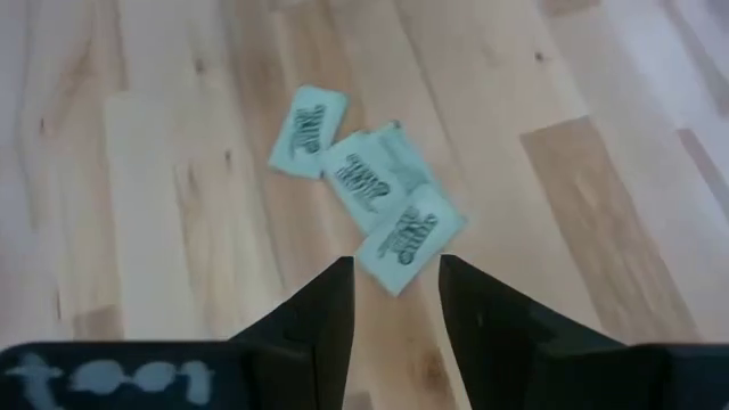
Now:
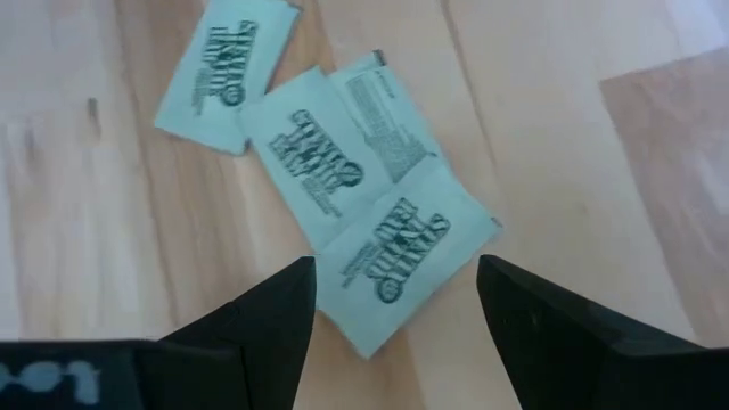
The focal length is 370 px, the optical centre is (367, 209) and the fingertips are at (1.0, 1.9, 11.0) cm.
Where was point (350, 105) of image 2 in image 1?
[380, 151]
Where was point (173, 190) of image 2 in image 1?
[279, 201]
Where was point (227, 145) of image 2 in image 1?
[310, 174]
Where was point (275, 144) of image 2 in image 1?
[338, 173]
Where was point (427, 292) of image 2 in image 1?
[427, 258]
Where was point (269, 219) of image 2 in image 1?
[335, 216]
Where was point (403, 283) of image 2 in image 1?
[414, 253]
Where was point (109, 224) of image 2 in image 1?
[240, 221]
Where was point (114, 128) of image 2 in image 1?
[241, 166]
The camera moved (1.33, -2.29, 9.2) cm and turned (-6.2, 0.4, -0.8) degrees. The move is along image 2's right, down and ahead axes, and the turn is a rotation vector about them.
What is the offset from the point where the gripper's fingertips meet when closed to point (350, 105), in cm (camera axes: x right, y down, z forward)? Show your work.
In image 1: (380, 151)
Lens distortion: small
Corrected for the turn = (380, 151) rotated by (6.2, -0.4, 0.8) degrees = (379, 109)
Parallax in x = 379 - 350 = 29 px
Pixels from centre = 379 - 367 = 12 px
Depth = (focal length * move right - pixels from centre * move ahead) / parallax = (370 * 1.33 - 12 * 9.2) / 29 = (492.1 - 110.4) / 29 = 381.7 / 29 = 13.2 cm
Right of the camera = (x - centre x) * depth / focal length = (350 - 367) * 13.2 / 370 = -0.6 cm
Down from the camera = (y - centre y) * depth / focal length = (105 - 209) * 13.2 / 370 = -3.7 cm
From the fingertips = (right, down, depth) - fingertips = (-0.6, -3.7, 13.2) - (1.0, 1.9, 11.0) = (-1.6, -5.6, 2.2) cm
Would the fingertips close on that exact spot? no
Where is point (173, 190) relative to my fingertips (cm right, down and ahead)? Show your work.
In image 1: (279, 201)
Lens distortion: small
Corrected for the turn = (279, 201) rotated by (6.2, -0.4, 0.8) degrees = (276, 159)
Parallax in x = 276 - 173 = 103 px
Pixels from centre = 276 - 367 = -91 px
Depth = (focal length * move right - pixels from centre * move ahead) / parallax = (370 * 1.33 - (-91) * 9.2) / 103 = (492.1 - (-837.2)) / 103 = 1329.3 / 103 = 12.9 cm
Right of the camera = (x - centre x) * depth / focal length = (173 - 367) * 12.9 / 370 = -6.8 cm
Down from the camera = (y - centre y) * depth / focal length = (190 - 209) * 12.9 / 370 = -0.7 cm
From the fingertips = (right, down, depth) - fingertips = (-6.8, -0.7, 12.9) - (1.0, 1.9, 11.0) = (-7.8, -2.6, 1.9) cm
Would the fingertips close on that exact spot? no
